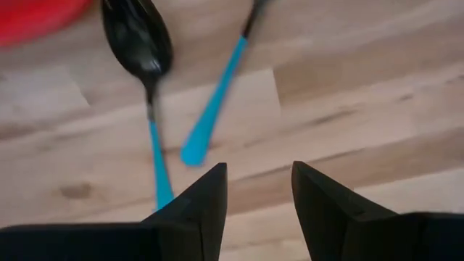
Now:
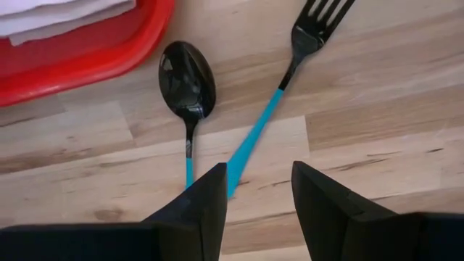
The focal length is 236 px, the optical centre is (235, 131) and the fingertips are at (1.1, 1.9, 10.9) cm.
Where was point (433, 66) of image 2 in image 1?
[404, 4]
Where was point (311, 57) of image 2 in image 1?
out of view
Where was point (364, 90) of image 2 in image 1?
[332, 36]
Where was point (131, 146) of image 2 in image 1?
[89, 113]
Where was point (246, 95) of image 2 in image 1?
[206, 47]
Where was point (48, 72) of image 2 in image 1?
out of view
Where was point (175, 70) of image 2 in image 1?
[117, 13]
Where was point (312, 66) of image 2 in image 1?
[277, 9]
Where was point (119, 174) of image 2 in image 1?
[81, 146]
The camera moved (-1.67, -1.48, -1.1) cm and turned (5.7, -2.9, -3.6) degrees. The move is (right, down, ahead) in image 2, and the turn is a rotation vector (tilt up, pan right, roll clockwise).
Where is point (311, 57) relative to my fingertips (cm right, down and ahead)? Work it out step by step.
In image 1: out of view, so can't triangulate
Depth ≈ 16.6 cm
Right of the camera = (x - centre x) * depth / focal length = (311 - 235) * 16.6 / 236 = 5.3 cm
Down from the camera = (y - centre y) * depth / focal length = (57 - 131) * 16.6 / 236 = -5.2 cm
From the fingertips = (right, down, depth) - fingertips = (5.3, -5.2, 16.6) - (1.1, 1.9, 10.9) = (4.2, -7.1, 5.7) cm
Between the fingers? no
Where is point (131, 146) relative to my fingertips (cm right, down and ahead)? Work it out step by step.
In image 1: (89, 113)
Lens distortion: small
Without the rotation = (89, 113) rotated by (-5.7, 2.9, 3.6) degrees = (106, 128)
Disparity in x = 106 - 131 = -25 px
Pixels from centre = 106 - 235 = -129 px
Depth = (focal length * move right - pixels from centre * move ahead) / disparity = (236 * (-1.67) - (-129) * (-1.1)) / (-25) = (-394.12 - 141.9) / (-25) = -536.02 / (-25) = 21.4 cm
Right of the camera = (x - centre x) * depth / focal length = (131 - 235) * 21.4 / 236 = -9.4 cm
Down from the camera = (y - centre y) * depth / focal length = (146 - 131) * 21.4 / 236 = 1.4 cm
From the fingertips = (right, down, depth) - fingertips = (-9.4, 1.4, 21.4) - (1.1, 1.9, 10.9) = (-10.5, -0.5, 10.5) cm
Between the fingers? no
